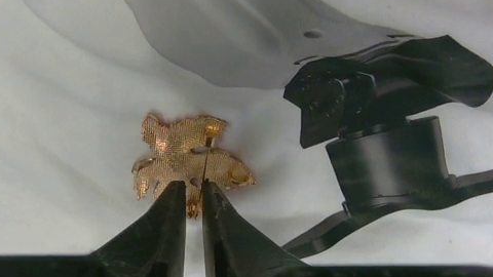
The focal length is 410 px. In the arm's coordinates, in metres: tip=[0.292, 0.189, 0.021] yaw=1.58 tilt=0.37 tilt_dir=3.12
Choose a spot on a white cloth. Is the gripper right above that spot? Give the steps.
White cloth: pixel (11, 78)
Spot straight below the gripper: (193, 190)
Gap right in the picture ≈ -0.062 m
Gap up in the picture ≈ 0.040 m
Picture right, in the arm's axes = (cos(yaw), sin(yaw)) = (cos(1.58), sin(1.58)) = (-0.009, 1.000)
Picture up, in the arm's axes = (-sin(yaw), cos(yaw)) = (-1.000, -0.009)
Move = gap right · picture right + gap up · picture up = -0.062 · (-0.009, 1.000) + 0.040 · (-1.000, -0.009) = (-0.039, -0.062) m
Goal = tip + move = (0.292, 0.189) + (-0.039, -0.062) = (0.253, 0.127) m
Distance to move = √((-0.039)² + (-0.062)²) = 0.073 m
Lined up (within 0.02 m)? 0.073 ≥ 0.02, so no
